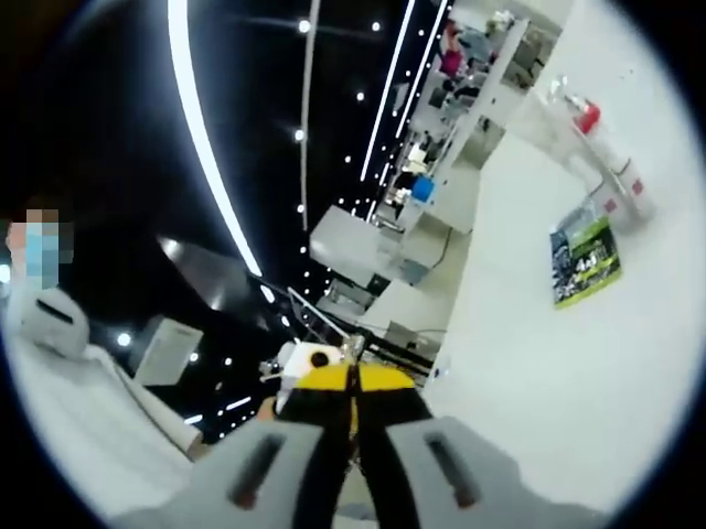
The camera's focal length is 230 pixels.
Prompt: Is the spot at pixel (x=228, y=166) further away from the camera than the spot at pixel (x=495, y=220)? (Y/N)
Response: Y

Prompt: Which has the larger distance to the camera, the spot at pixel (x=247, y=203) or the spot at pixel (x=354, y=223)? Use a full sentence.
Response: From the camera's viewpoint, the farther of the spot at pixel (x=247, y=203) and the spot at pixel (x=354, y=223) is the spot at pixel (x=354, y=223).

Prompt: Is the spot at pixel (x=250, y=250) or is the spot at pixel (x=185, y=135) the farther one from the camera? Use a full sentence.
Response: Comparing the spot at pixel (x=250, y=250) with the spot at pixel (x=185, y=135), the object at greater depth is the spot at pixel (x=250, y=250).

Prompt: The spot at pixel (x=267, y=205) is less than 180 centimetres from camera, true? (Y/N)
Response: N

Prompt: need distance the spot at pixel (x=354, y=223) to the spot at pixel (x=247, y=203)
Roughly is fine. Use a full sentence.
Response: The real-world distance between the spot at pixel (x=354, y=223) and the spot at pixel (x=247, y=203) is approximately 230 centimetres.

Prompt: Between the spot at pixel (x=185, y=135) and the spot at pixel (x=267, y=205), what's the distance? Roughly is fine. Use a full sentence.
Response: The distance from the spot at pixel (x=185, y=135) to the spot at pixel (x=267, y=205) is 187 centimetres.

